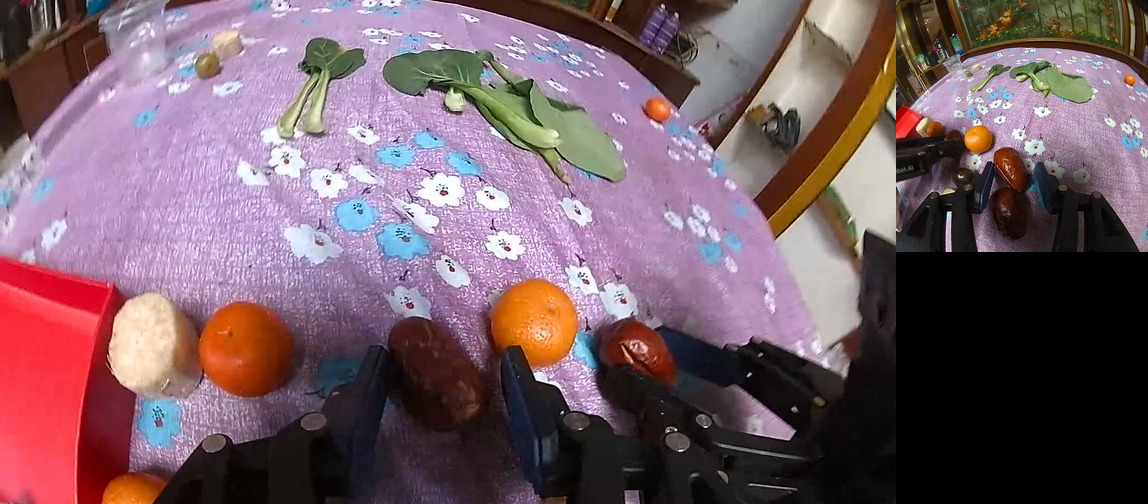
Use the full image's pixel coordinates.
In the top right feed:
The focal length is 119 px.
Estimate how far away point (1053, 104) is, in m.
0.187
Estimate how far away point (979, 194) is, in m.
0.074
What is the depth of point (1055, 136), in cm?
14.8
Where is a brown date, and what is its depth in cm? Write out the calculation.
Position in the image: (1011, 167)
Opposite edges: (1000, 176), (1024, 164)
Apparent size = √((1024 − 1000)² + (176 − 164)²) = 27 px
Real size ≈ 2.6 cm
Depth = focal length × real size / apparent size = 119 × 2.6 / 27 = 11.5 cm
